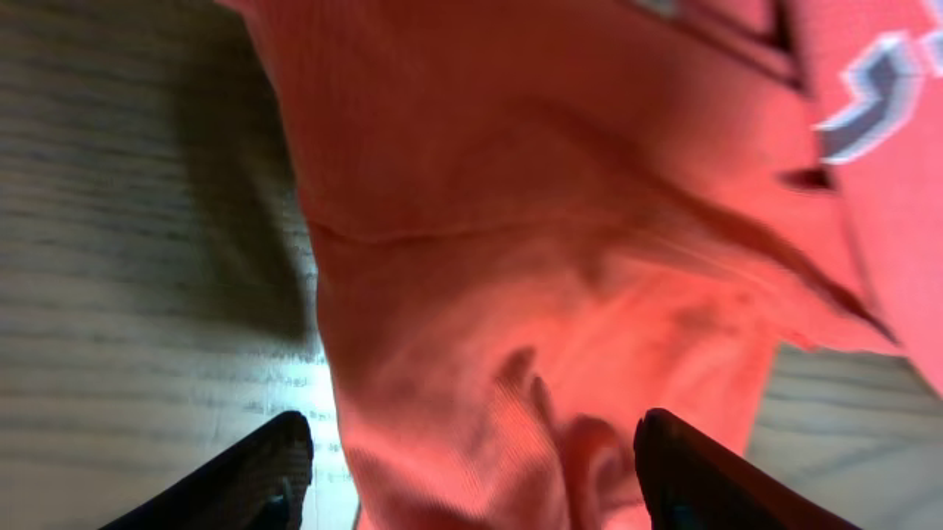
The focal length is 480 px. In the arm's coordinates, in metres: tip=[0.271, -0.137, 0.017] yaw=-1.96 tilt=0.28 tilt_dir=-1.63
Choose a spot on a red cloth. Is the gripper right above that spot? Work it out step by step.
Red cloth: pixel (581, 252)
Going straight down, the gripper lands at: (446, 373)
Error right in the image ≈ 0.034 m
Error up in the image ≈ 0.027 m
Image right, in the arm's axes = (cos(yaw), sin(yaw)) = (cos(-1.96), sin(-1.96)) = (-0.379, -0.925)
Image up, in the arm's axes = (-sin(yaw), cos(yaw)) = (0.925, -0.379)
Move = error right · image right + error up · image up = 0.034 · (-0.379, -0.925) + 0.027 · (0.925, -0.379) = (0.012, -0.042) m
Goal = tip + move = (0.271, -0.137) + (0.012, -0.042) = (0.283, -0.179) m
Distance to move = √(0.012² + (-0.042)²) = 0.044 m
Lined up (within 0.02 m)? 0.044 ≥ 0.02, so no
